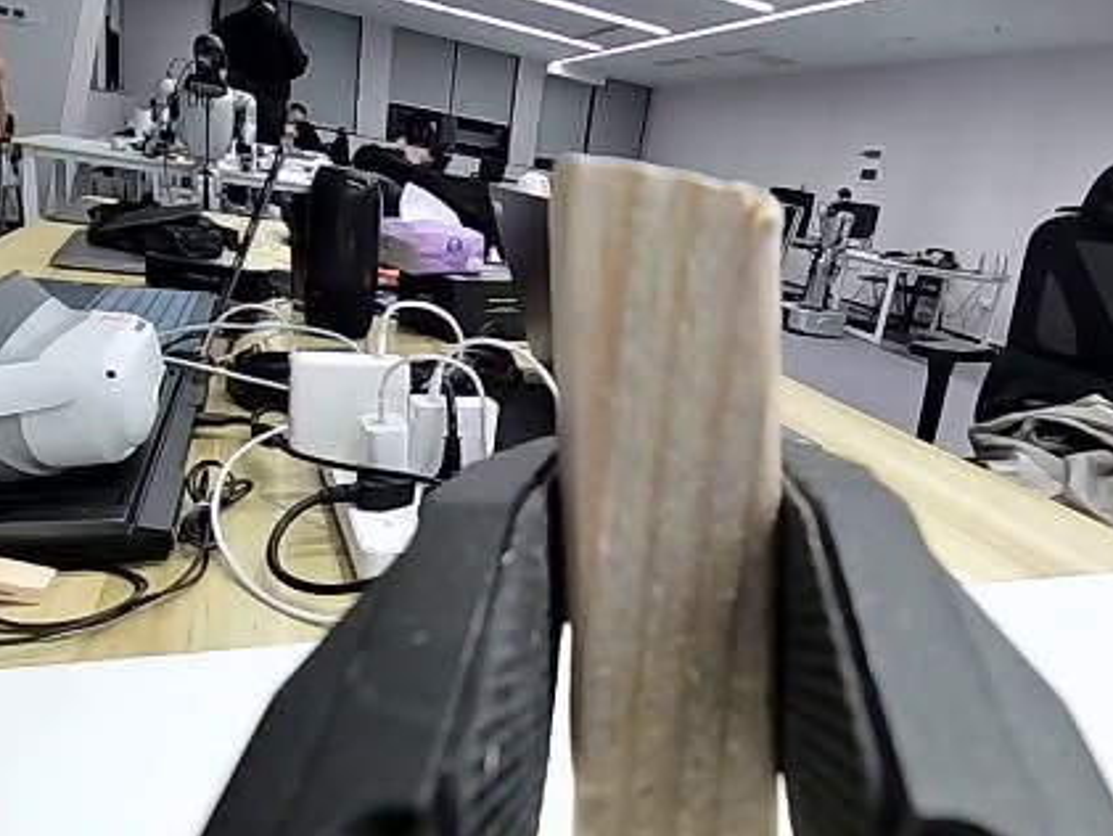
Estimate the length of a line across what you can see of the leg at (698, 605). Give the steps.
True size ≈ 2.1 cm
Edges: (569, 605), (770, 605)
Size in the image = 770 - 569 = 201 px
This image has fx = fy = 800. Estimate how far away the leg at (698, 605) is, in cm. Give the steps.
Distance = focal length · true size / size in the image = 800 · 2.1 / 201 = 8.4 cm
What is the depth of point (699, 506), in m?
0.081
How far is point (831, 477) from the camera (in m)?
0.083
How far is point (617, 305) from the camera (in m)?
0.079
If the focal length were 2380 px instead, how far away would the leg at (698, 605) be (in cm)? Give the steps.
Distance = focal length · true size / size in the image = 2380 · 2.1 / 201 = 24.9 cm
